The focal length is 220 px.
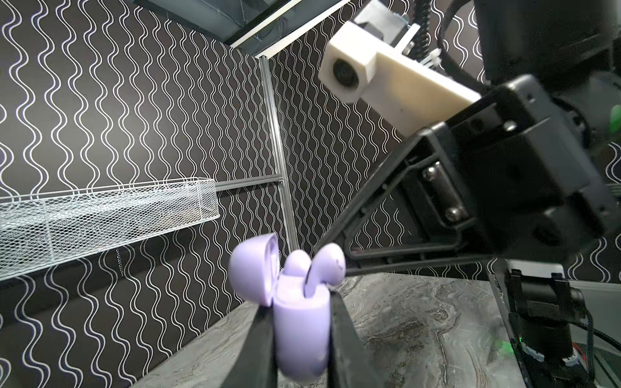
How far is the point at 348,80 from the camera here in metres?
0.133

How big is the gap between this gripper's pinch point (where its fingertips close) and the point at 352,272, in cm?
2.7

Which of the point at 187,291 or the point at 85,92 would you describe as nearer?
the point at 85,92

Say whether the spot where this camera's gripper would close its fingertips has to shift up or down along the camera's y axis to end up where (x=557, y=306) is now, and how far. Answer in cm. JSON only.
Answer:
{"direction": "down", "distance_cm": 12.9}

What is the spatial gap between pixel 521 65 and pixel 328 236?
0.144m

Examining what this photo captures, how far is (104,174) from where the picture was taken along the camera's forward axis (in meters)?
0.537

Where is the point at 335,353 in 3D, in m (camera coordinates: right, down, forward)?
(0.008, 0.044, 0.060)

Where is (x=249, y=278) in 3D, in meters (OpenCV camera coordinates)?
(-0.019, 0.031, 0.073)

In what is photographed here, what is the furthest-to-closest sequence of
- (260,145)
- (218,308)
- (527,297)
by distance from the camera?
(260,145)
(218,308)
(527,297)

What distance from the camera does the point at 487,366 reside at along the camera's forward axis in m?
0.390

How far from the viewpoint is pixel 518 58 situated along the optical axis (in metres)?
0.124

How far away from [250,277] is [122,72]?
784 mm

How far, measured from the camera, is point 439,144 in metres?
0.101

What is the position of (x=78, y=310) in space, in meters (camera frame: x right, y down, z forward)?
(-0.490, 0.262, 0.469)

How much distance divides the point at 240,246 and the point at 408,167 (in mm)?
82

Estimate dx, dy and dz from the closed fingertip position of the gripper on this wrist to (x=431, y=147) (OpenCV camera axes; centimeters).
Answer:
(6.0, -6.6, 0.7)

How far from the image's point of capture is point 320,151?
943mm

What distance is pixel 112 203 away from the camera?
516mm

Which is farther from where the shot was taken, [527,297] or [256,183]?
[256,183]

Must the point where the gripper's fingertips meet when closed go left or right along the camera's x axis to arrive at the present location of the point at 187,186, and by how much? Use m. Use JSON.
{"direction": "left", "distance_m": 0.308}

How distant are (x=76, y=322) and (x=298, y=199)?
765 mm

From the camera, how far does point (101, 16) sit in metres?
0.578

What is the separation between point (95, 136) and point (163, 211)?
25.1 centimetres

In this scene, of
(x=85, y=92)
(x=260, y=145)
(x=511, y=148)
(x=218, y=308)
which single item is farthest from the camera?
(x=260, y=145)

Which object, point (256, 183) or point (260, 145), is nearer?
point (256, 183)

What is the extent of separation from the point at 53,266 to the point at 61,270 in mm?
15

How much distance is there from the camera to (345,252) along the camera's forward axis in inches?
4.05
